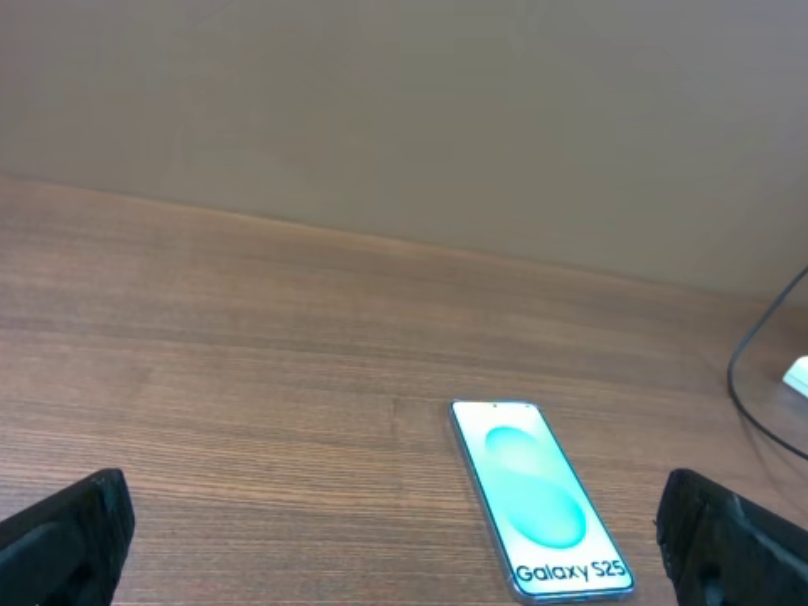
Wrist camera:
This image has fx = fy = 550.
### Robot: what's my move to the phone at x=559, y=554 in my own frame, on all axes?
right by 85 mm, then down by 176 mm, then forward by 132 mm

